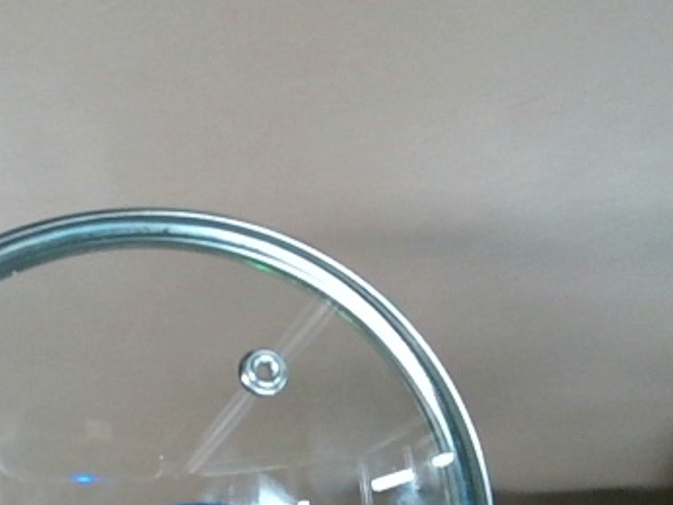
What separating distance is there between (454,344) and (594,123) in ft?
0.474

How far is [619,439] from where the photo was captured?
1.507 feet

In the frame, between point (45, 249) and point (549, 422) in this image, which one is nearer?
point (45, 249)

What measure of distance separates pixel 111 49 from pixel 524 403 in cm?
30.1

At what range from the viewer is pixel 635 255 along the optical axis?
45.5 cm

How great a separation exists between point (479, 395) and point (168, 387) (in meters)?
0.179

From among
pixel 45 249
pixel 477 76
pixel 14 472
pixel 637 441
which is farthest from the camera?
pixel 637 441

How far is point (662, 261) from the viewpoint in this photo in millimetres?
459

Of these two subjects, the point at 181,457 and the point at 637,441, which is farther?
the point at 637,441

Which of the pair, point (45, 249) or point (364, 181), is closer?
point (45, 249)

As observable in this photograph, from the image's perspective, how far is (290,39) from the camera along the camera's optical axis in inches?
16.19

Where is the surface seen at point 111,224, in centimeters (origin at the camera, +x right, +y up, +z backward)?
(-5.2, 0.7, -17.1)

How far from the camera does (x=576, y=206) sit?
44.7cm

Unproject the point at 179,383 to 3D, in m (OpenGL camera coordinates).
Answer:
(-0.086, -0.071, -0.400)

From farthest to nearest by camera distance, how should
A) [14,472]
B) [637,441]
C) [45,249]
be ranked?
[637,441]
[14,472]
[45,249]

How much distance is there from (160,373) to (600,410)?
0.847 feet

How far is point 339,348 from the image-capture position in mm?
414

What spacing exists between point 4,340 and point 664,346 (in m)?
0.375

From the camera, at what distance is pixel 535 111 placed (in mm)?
440

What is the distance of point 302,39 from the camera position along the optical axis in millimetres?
412

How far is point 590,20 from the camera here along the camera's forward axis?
44.3 cm

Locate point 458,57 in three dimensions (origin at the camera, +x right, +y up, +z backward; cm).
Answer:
(6.3, 10.3, -43.0)

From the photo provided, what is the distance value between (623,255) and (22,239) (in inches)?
14.62
